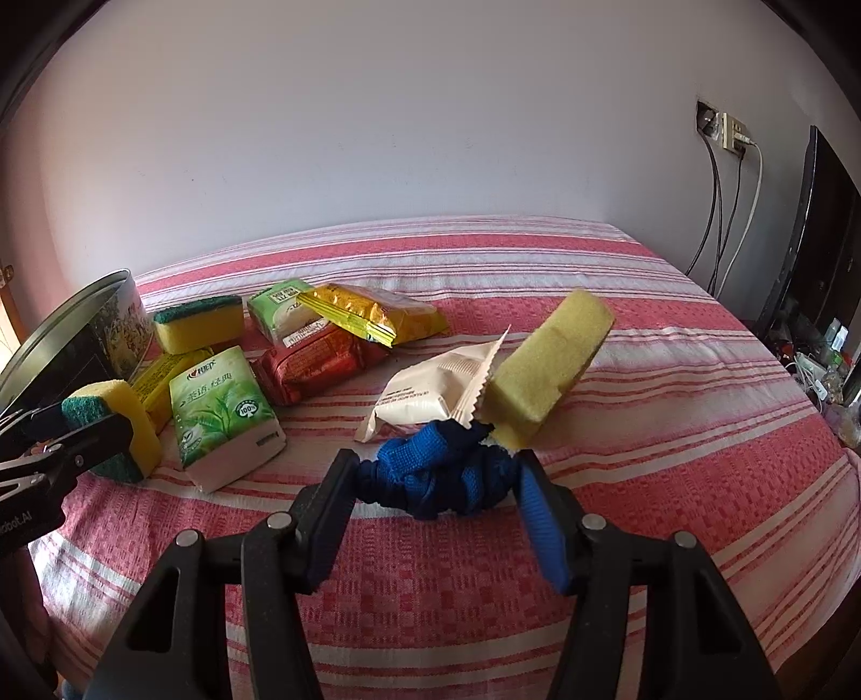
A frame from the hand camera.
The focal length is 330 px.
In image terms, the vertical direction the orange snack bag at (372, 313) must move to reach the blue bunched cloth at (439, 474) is down.
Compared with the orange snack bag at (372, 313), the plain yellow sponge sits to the right in the photo.
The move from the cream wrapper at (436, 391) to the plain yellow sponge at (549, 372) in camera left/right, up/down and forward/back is 4.0 centimetres right, 0.6 centimetres up and 0.1 centimetres back.
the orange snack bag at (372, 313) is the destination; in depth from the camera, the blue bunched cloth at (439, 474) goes farther
